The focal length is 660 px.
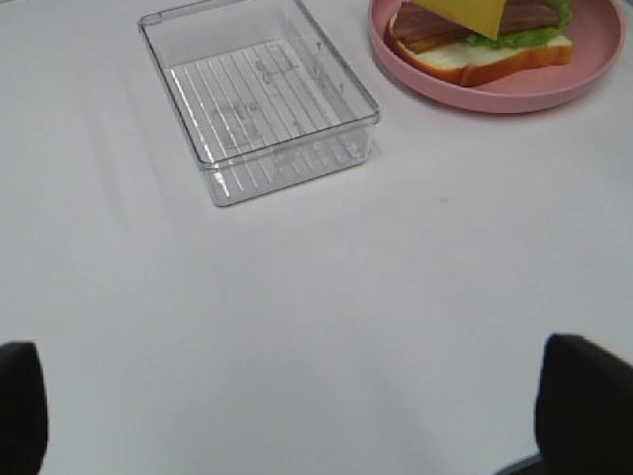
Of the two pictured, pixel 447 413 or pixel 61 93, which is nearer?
pixel 447 413

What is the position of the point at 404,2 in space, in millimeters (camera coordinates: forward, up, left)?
(593, 211, -79)

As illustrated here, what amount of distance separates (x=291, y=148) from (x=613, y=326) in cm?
23.0

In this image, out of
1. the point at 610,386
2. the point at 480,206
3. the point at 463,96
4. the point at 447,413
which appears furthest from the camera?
the point at 463,96

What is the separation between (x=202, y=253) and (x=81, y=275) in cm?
8.1

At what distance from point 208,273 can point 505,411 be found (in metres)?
0.199

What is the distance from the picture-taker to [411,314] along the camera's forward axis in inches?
16.45

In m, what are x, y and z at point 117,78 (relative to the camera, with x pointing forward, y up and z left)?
(0.565, 0.138, 0.172)

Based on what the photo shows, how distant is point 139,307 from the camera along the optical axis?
0.422 meters

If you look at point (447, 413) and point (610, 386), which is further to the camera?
point (447, 413)

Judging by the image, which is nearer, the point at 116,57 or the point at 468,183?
the point at 468,183

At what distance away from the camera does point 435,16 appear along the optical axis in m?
0.563

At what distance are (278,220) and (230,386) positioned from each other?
0.422 feet

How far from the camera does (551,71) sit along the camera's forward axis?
556 millimetres

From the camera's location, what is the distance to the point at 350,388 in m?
0.387

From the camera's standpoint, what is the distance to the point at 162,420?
37.5 cm

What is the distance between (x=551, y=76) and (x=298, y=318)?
12.10 inches

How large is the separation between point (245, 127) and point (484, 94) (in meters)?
0.186

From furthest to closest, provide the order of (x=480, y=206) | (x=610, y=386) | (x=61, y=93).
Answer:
1. (x=61, y=93)
2. (x=480, y=206)
3. (x=610, y=386)

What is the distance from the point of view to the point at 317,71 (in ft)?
1.816

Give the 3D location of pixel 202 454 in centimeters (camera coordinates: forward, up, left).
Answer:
(36.4, -11.7, 6.2)

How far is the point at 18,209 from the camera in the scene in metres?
0.474

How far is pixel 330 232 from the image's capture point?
460mm
